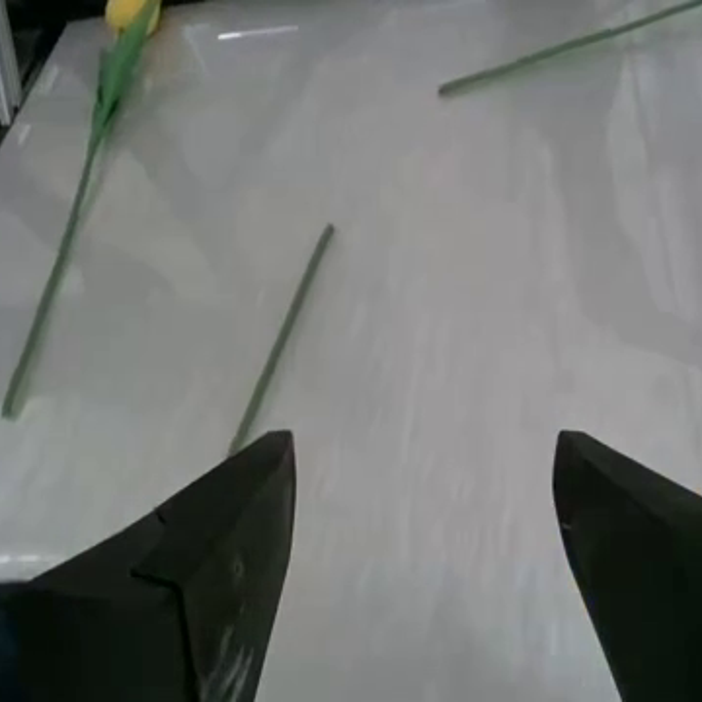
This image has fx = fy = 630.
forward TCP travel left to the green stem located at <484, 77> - 287 millimetres
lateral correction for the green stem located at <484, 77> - right
